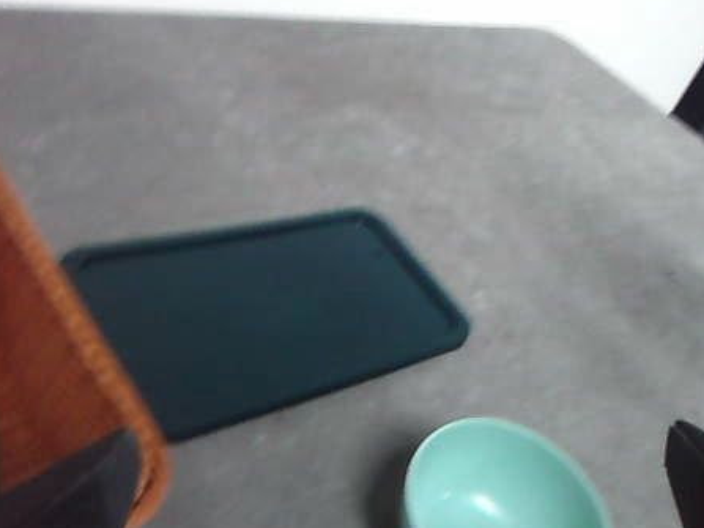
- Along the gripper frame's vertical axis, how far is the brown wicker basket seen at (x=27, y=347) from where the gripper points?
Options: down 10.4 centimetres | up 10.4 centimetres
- down 10.4 centimetres
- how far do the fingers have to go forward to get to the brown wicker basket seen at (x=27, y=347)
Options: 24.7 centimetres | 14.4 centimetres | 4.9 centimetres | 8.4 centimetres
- 24.7 centimetres
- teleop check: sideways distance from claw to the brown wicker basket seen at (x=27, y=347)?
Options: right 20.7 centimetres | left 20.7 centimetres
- left 20.7 centimetres
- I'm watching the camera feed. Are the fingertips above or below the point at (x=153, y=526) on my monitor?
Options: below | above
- above
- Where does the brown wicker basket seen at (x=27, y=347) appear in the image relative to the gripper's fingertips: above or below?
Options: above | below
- above
